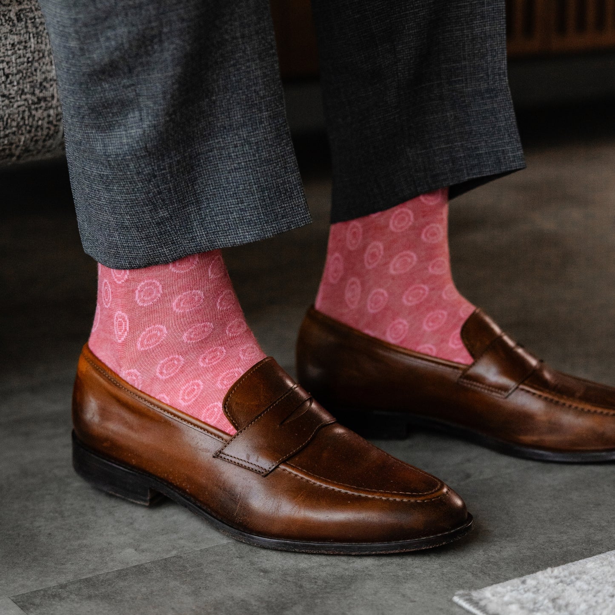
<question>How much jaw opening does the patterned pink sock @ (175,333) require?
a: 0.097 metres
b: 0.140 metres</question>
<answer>a</answer>
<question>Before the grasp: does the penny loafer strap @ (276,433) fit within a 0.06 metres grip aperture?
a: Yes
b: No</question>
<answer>a</answer>
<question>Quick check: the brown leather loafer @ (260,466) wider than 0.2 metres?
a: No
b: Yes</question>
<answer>a</answer>
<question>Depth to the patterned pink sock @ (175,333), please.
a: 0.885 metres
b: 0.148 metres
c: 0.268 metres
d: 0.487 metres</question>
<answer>a</answer>
